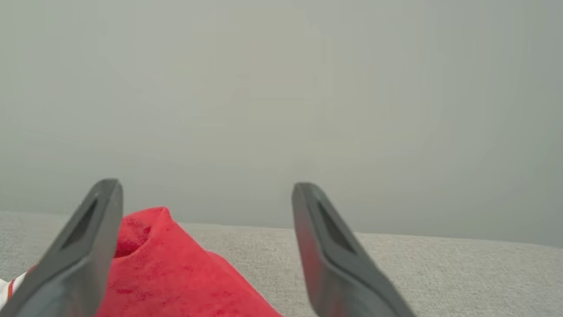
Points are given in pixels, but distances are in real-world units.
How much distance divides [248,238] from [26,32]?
432mm

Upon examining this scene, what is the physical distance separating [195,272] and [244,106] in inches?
15.34

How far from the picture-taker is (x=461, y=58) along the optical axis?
21.54 inches

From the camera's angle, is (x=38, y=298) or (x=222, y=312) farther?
(x=222, y=312)

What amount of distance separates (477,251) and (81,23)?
1.753 ft

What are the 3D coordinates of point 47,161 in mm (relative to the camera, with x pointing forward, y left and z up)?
(621, 367, -5)

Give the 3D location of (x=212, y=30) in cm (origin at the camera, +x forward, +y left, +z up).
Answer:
(53.8, 8.7, 16.4)

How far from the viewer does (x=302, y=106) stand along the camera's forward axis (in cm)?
57.4

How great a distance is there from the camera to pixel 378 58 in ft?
1.80

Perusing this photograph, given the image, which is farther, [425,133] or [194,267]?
[425,133]

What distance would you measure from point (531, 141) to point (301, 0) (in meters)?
0.33

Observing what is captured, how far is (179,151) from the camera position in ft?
1.99

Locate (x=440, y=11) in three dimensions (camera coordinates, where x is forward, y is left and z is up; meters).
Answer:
(0.526, -0.176, 0.166)

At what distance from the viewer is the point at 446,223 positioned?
636 mm

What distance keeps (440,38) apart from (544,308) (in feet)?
0.99

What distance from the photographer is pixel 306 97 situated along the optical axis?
570 millimetres

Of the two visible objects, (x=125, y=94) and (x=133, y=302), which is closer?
(x=133, y=302)

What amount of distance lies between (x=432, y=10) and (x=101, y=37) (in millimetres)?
409

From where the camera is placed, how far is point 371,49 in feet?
1.78

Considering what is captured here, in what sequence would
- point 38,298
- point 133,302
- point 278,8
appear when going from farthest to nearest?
1. point 278,8
2. point 133,302
3. point 38,298

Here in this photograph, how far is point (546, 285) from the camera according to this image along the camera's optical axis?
41.4 centimetres

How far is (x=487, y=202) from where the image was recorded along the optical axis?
62.3 cm

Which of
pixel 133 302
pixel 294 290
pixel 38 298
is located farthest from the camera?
pixel 294 290
